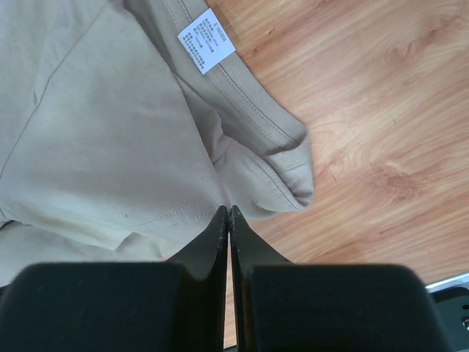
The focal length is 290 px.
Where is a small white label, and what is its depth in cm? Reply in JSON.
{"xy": [204, 38], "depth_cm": 18.6}
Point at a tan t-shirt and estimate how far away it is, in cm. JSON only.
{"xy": [122, 142], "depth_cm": 20.0}
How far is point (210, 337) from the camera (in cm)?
6.4
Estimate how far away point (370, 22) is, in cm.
18.0
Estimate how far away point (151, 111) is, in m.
0.19
